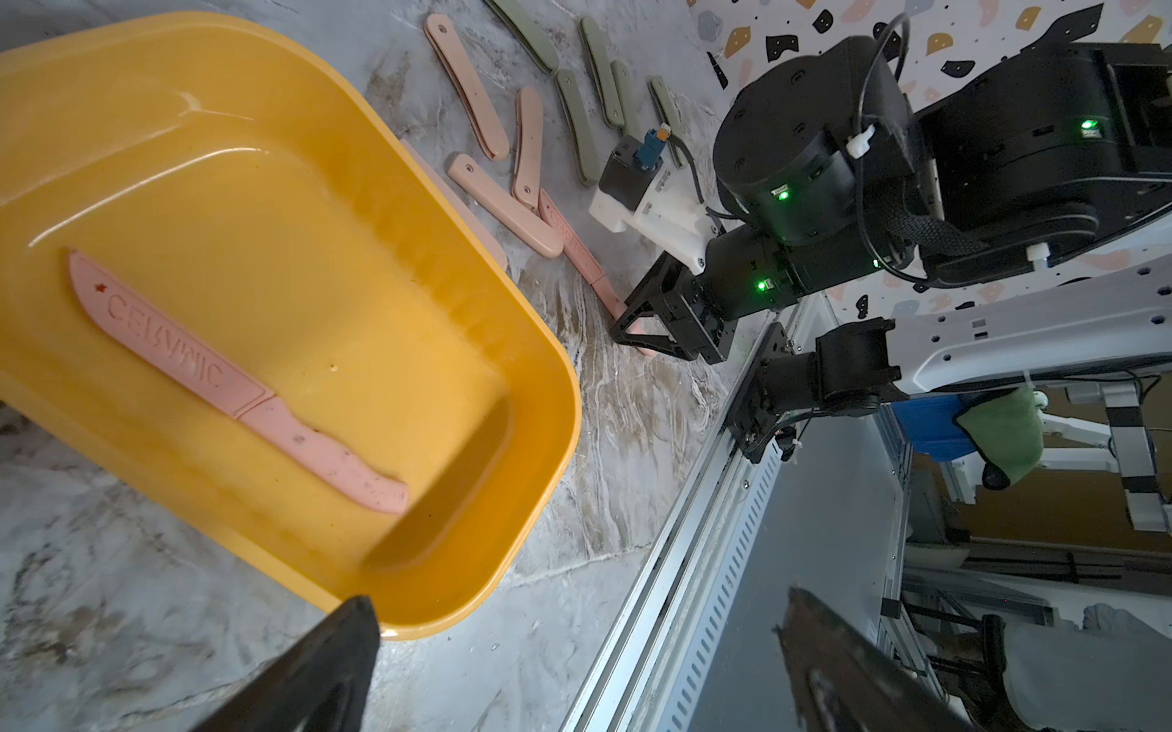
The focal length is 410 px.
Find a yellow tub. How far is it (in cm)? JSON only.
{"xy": [197, 156], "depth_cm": 19.5}
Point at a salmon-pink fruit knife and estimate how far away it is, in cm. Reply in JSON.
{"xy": [119, 311], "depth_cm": 17.2}
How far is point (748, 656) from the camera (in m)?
0.431
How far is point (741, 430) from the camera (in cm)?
46.9
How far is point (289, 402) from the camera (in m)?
0.208
